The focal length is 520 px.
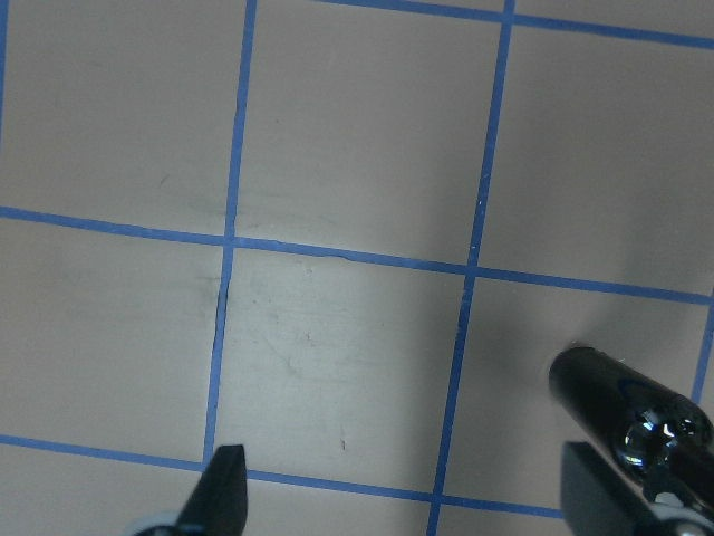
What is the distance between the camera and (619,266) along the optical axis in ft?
1.653

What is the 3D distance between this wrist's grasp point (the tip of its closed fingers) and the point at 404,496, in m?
0.416

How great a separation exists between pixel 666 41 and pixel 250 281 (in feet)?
1.498

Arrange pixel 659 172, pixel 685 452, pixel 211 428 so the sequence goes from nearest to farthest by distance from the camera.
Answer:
pixel 685 452 < pixel 659 172 < pixel 211 428

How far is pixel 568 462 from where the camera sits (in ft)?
0.461

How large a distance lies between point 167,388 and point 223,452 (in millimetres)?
428

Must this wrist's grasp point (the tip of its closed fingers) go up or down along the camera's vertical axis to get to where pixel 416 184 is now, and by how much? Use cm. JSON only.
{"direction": "up", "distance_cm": 13.8}

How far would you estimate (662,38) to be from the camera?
0.480 m

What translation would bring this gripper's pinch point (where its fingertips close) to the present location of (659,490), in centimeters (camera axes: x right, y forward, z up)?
(18.7, 18.2, -9.1)

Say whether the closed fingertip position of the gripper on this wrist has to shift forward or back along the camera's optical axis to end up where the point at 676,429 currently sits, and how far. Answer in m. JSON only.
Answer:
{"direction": "forward", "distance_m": 0.186}

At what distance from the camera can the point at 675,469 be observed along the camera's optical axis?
0.334m

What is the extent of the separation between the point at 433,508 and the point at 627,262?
0.316m

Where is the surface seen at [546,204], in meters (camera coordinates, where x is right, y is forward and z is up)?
(0.178, 0.499, 0.060)

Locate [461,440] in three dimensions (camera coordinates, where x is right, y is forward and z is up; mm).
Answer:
(101, 527, -177)

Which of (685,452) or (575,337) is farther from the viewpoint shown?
(575,337)

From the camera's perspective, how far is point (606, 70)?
484 millimetres

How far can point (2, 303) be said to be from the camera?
0.523m

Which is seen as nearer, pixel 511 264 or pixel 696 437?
pixel 696 437

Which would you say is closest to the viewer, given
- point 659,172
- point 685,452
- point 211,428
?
point 685,452

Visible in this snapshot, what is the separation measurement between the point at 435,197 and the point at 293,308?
17.8 cm

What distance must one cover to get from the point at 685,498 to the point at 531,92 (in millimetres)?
355

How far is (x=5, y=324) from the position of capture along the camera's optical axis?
1.725 ft

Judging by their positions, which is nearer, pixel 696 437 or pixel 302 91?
pixel 696 437

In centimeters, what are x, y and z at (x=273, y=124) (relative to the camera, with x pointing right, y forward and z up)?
(-8.5, 49.7, 13.7)

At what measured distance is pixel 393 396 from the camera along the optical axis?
0.524 meters

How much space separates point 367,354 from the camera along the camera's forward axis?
20.46 inches

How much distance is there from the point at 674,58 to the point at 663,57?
11 millimetres
